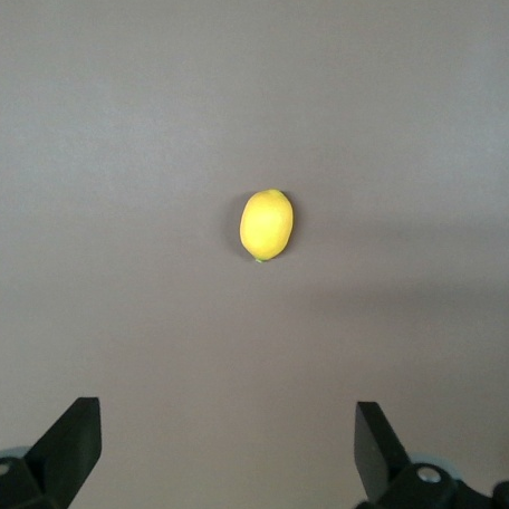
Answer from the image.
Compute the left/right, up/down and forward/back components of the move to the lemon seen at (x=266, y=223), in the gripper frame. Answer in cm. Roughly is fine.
The gripper should go 2 centimeters right, 7 centimeters up and 35 centimeters forward.
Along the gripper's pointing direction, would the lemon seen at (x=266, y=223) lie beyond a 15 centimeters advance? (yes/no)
Yes.
